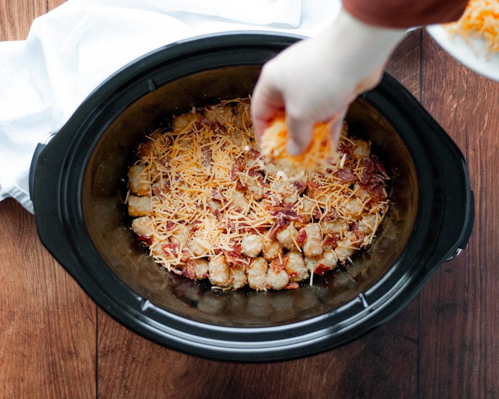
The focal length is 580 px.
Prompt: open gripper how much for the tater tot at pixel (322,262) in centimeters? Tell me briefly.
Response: The tater tot at pixel (322,262): about 1.8 centimeters.

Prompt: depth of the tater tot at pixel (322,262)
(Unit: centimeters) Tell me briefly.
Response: Roughly 59.2 centimeters from the viewpoint.

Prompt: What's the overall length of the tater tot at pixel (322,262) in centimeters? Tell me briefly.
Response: close to 3.1 centimeters

